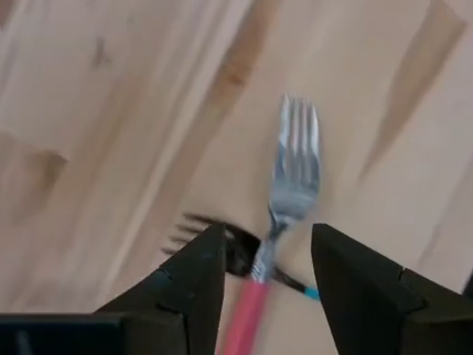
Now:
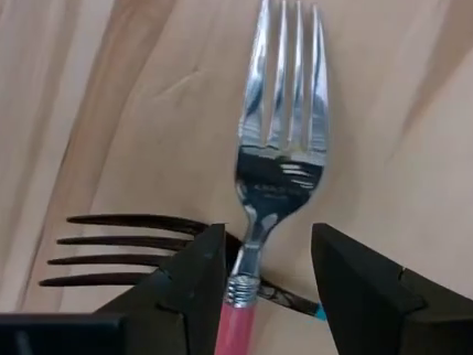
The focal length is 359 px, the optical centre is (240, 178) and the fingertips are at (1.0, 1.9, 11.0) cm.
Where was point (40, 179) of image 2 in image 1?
[146, 195]
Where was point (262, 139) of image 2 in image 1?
[284, 176]
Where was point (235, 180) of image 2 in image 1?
[266, 198]
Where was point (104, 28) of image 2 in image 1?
[196, 110]
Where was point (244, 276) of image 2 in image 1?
[263, 262]
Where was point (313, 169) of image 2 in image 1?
[311, 195]
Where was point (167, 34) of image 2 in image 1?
[230, 114]
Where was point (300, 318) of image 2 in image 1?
[296, 295]
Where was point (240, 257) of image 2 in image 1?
[262, 248]
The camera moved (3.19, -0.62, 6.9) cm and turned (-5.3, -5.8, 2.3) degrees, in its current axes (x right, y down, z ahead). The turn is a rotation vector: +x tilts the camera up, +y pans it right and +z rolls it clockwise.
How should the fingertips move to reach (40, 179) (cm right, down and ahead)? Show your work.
In image 1: (146, 195)
Lens distortion: small
With the camera's turn undone = (146, 195) rotated by (5.3, 5.8, -2.3) degrees = (184, 165)
Parallax in x = 184 - 40 = 144 px
Pixels from centre = 184 - 240 = -56 px
Depth = (focal length · move right - pixels from centre · move ahead) / parallax = (359 · 3.19 - (-56) · 6.9) / 144 = (1145.21 - (-386.4)) / 144 = 1531.61 / 144 = 10.6 cm
Right of the camera = (x - centre x) · depth / focal length = (40 - 240) · 10.6 / 359 = -5.9 cm
Down from the camera = (y - centre y) · depth / focal length = (179 - 178) · 10.6 / 359 = 0.0 cm
From the fingertips = (right, down, depth) - fingertips = (-5.9, 0.0, 10.6) - (1.0, 1.9, 11.0) = (-6.9, -1.9, -0.4) cm
If I closed now, would that point be between the fingertips? no
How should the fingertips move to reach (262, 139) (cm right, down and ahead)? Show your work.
In image 1: (284, 176)
Lens distortion: small
With the camera's turn undone = (284, 176) rotated by (5.3, 5.8, -2.3) degrees = (321, 140)
Parallax in x = 321 - 262 = 59 px
Pixels from centre = 321 - 240 = 81 px
Depth = (focal length · move right - pixels from centre · move ahead) / parallax = (359 · 3.19 - 81 · 6.9) / 59 = (1145.21 - 558.9) / 59 = 586.31 / 59 = 9.9 cm
Right of the camera = (x - centre x) · depth / focal length = (262 - 240) · 9.9 / 359 = 0.6 cm
Down from the camera = (y - centre y) · depth / focal length = (139 - 178) · 9.9 / 359 = -1.1 cm
From the fingertips = (right, down, depth) - fingertips = (0.6, -1.1, 9.9) - (1.0, 1.9, 11.0) = (-0.4, -3.0, -1.1) cm
If I closed now, would that point be between the fingertips? no
